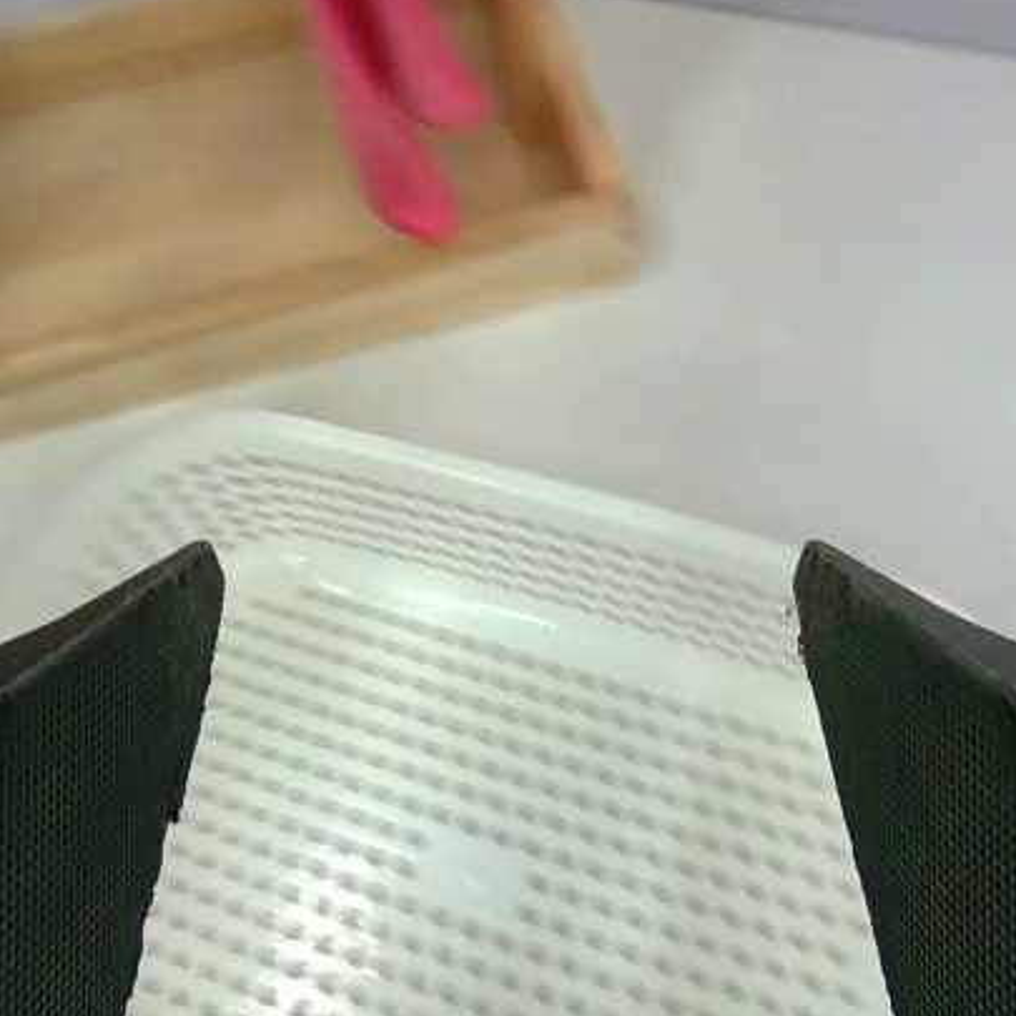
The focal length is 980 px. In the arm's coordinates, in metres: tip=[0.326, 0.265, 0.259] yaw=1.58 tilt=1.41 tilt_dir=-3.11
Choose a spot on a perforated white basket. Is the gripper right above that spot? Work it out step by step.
Perforated white basket: at (510, 776)
Where the gripper would land: (575, 825)
Offset right in the image: about -0.023 m
Offset up in the image: about 0.017 m
Image right, in the arm's axes = (cos(yaw), sin(yaw)) = (cos(1.58), sin(1.58)) = (-0.009, 1.000)
Image up, in the arm's axes = (-sin(yaw), cos(yaw)) = (-1.000, -0.009)
Move = offset right * image right + offset up * image up = -0.023 * (-0.009, 1.000) + 0.017 * (-1.000, -0.009) = (-0.017, -0.023) m
Goal = tip + move = (0.326, 0.265) + (-0.017, -0.023) = (0.309, 0.242) m
Length of the move = sqrt((-0.017)^2 + (-0.023)^2) = 0.029 m
Lined up (within 0.02 m)? 0.029 >= 0.02, so no
